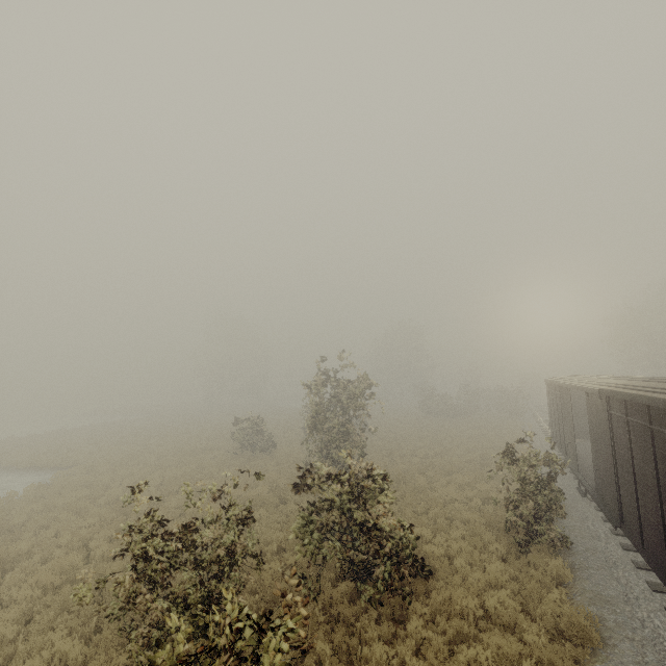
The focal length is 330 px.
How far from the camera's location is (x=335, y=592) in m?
8.32

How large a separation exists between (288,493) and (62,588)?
8624 millimetres

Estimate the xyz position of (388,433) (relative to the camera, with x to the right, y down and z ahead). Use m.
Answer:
(5.02, 9.06, 30.05)

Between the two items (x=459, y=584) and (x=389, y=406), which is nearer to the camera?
(x=459, y=584)

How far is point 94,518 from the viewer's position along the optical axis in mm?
13305

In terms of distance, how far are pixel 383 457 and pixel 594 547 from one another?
12.9m

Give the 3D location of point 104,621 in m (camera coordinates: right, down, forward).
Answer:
(-5.40, 6.83, 7.87)

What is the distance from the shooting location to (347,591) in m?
8.67

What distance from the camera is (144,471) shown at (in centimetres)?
1981

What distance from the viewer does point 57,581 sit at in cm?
908

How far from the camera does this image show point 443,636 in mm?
7559

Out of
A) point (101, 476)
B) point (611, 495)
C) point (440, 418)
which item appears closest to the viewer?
point (611, 495)

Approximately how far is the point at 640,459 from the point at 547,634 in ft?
14.3

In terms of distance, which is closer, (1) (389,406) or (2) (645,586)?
(2) (645,586)

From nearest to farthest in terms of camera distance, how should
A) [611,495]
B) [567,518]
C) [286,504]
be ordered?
[611,495] → [567,518] → [286,504]

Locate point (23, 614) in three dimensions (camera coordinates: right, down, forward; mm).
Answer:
(-7561, 6875, 8133)

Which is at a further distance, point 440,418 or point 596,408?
point 440,418

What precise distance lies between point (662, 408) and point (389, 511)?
634 centimetres

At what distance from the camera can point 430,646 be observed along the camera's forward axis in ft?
22.7

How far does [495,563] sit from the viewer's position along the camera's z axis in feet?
30.8
